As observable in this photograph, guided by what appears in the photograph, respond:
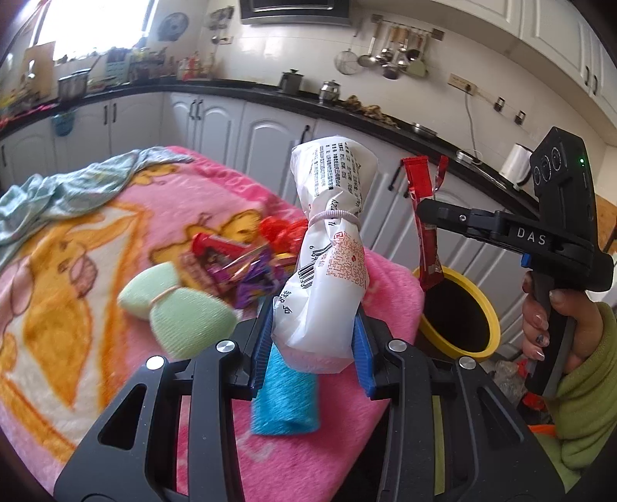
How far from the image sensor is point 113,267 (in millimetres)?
240

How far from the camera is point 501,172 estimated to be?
2.831 feet

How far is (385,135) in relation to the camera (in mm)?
738

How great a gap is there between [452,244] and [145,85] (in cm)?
206.8

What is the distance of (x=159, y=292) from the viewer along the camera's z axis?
0.204m

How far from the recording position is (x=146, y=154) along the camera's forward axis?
0.528 meters

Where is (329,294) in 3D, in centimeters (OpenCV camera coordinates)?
(0.9, 2.1, 10.2)

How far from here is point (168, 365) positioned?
2.49 inches

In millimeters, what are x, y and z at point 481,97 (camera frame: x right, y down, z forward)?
(935, -800, 840)

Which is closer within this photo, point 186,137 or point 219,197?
point 219,197

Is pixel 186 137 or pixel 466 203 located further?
pixel 186 137

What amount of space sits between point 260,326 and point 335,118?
87.7cm

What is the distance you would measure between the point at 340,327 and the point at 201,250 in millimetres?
250

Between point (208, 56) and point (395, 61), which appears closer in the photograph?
point (395, 61)

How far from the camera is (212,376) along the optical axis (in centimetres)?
6.0

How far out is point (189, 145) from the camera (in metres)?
1.273

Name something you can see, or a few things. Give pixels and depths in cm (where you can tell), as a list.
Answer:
- pink blanket [116,251]: 26.1 cm
- wrapper [426,224]: 17.9 cm
- yellow-rimmed bin [459,309]: 53.0 cm
- green sponge [174,309]: 19.6 cm
- light blue cloth [69,193]
- white plastic bag [328,247]: 11.6 cm

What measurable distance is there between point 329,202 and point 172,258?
0.254 metres
